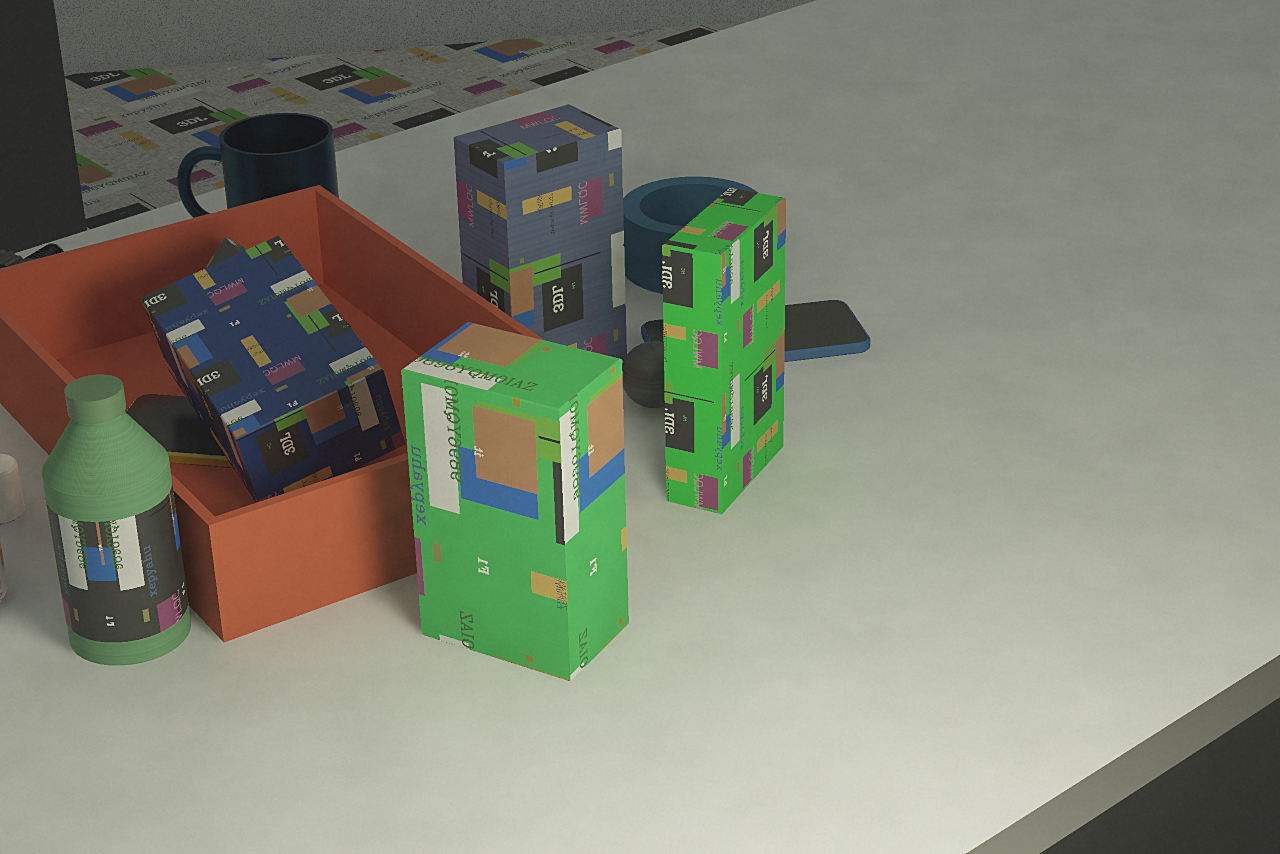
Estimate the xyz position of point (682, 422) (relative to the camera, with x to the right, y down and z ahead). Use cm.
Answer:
(2.5, -0.3, 137.3)

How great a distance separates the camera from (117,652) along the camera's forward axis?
1262 millimetres

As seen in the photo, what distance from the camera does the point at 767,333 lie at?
139.6 cm

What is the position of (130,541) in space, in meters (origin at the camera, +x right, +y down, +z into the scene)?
(-0.268, 0.060, 1.232)

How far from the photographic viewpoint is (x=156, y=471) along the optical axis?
4.043 feet

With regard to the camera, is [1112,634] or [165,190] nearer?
[1112,634]

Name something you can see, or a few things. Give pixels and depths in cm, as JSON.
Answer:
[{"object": "box", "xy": [518, 497], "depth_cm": 120.4}]

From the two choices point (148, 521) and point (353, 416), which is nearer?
point (148, 521)

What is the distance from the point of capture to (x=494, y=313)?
1.464 meters

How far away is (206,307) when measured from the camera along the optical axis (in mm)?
1448

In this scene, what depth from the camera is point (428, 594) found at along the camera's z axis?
1.269 meters

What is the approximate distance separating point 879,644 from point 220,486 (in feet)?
1.389

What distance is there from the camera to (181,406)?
59.06 inches

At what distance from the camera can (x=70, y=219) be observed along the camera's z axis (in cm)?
312.2

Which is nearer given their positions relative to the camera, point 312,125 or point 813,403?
point 813,403

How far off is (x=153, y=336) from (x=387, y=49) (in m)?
3.030

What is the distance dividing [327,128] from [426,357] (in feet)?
1.743

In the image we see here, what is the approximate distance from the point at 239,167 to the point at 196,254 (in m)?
0.090
